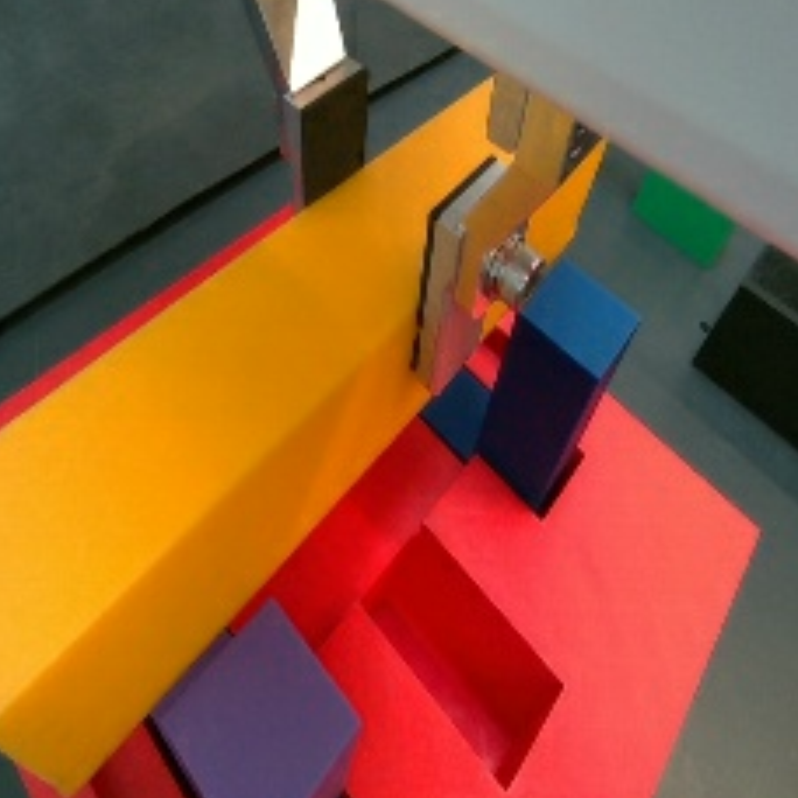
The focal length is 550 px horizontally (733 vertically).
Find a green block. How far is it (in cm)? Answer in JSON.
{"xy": [698, 229], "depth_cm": 36.8}
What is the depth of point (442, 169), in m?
0.151
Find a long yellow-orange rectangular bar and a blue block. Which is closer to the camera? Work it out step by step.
Long yellow-orange rectangular bar: at (71, 565), depth: about 8.8 cm
Blue block: at (565, 351), depth: about 16.7 cm
Depths: 8.8 < 16.7
Closer to the camera: long yellow-orange rectangular bar
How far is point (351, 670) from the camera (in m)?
0.174
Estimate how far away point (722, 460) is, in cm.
29.5
